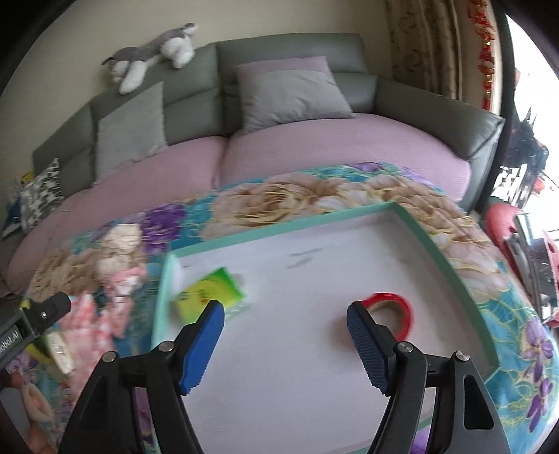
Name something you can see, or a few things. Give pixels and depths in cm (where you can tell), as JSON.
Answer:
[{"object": "green tissue pack", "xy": [210, 290], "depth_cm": 19.6}, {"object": "plush dog", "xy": [154, 52]}, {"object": "red tape roll", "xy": [390, 307], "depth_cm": 17.7}, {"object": "teal-rimmed tray", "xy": [280, 235], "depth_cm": 24.8}]

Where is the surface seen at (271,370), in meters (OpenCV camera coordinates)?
(-0.010, 0.105, 0.161)

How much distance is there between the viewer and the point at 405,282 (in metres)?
0.20

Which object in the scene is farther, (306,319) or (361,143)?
(361,143)

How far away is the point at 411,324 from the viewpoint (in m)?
0.15

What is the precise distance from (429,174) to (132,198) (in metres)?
0.79

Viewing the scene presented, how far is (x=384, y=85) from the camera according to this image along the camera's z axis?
2.505 ft

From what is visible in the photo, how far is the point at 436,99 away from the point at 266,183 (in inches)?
32.54

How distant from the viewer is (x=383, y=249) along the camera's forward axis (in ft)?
0.76

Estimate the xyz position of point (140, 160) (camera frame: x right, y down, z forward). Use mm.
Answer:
(-554, -336, 655)

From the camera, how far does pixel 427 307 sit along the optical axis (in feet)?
0.56

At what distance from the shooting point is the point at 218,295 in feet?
0.63

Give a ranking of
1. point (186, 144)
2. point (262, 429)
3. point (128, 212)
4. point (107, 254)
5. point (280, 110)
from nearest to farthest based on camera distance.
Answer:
1. point (262, 429)
2. point (107, 254)
3. point (128, 212)
4. point (280, 110)
5. point (186, 144)

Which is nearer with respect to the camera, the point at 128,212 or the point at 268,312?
the point at 268,312

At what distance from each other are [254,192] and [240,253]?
0.15m

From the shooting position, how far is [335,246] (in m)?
0.24

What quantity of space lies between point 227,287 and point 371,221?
0.19 metres

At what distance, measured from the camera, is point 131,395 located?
0.05 m
